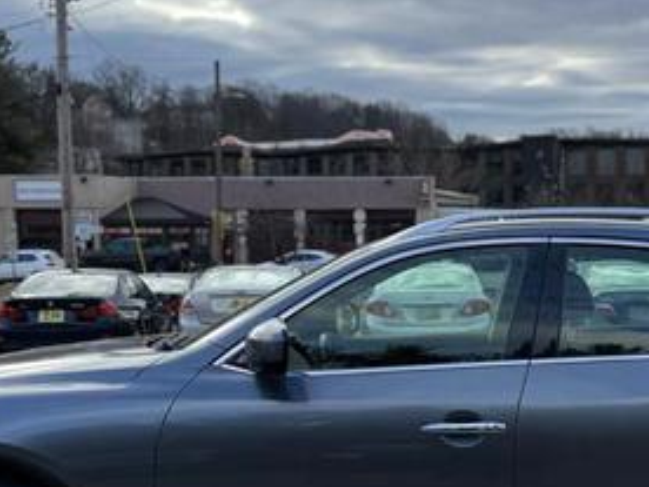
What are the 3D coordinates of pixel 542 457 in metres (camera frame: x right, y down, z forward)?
(0.75, 0.74, 3.45)

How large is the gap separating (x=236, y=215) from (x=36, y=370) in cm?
5798

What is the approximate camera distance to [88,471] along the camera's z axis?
145 inches

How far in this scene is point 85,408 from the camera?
3.73 metres

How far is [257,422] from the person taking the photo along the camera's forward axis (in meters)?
3.61

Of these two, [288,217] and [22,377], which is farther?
[288,217]

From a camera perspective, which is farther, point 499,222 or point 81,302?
point 81,302

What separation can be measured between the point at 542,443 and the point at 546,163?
34.9 metres

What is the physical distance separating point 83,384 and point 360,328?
103 cm

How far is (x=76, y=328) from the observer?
13473mm

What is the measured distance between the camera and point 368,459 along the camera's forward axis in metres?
3.53

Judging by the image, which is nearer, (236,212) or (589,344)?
(589,344)

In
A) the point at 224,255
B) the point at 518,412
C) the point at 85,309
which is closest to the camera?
the point at 518,412

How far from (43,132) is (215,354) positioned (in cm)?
8258

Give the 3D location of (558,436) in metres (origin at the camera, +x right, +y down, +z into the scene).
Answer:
(0.81, 0.67, 3.44)

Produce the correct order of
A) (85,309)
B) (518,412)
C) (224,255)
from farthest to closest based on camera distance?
(224,255) > (85,309) > (518,412)

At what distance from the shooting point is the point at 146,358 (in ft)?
12.9

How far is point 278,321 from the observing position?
3722mm

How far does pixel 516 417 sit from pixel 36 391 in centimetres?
174

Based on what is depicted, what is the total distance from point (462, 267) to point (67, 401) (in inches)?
59.6

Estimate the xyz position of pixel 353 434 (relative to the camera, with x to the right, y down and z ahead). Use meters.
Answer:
(0.10, 0.66, 3.54)

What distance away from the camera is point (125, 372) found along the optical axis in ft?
12.5

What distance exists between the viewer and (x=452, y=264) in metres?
3.81
